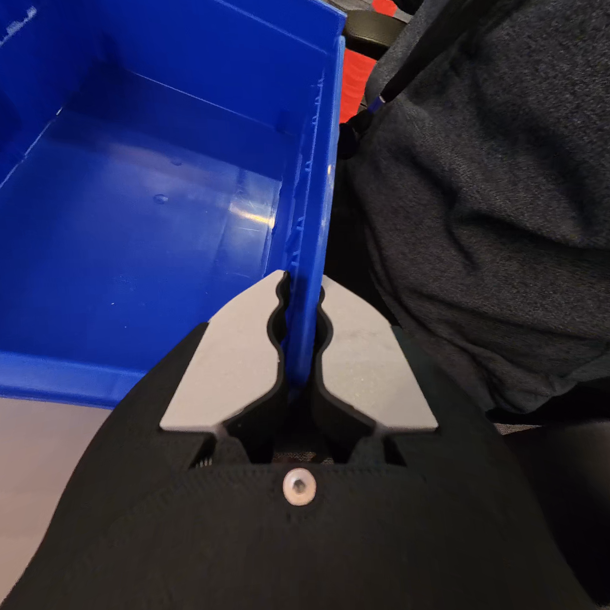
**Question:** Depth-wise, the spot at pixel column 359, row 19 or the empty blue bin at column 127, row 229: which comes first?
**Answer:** the empty blue bin at column 127, row 229

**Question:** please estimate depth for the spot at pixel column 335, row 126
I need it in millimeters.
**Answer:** 150 mm

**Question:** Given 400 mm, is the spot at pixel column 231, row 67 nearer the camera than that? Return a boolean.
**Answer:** true

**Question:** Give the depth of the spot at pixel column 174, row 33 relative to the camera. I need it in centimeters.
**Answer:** 21.0 cm

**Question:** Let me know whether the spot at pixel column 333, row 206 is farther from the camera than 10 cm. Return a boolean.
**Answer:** true

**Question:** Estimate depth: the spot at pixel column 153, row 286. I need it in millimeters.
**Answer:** 185 mm

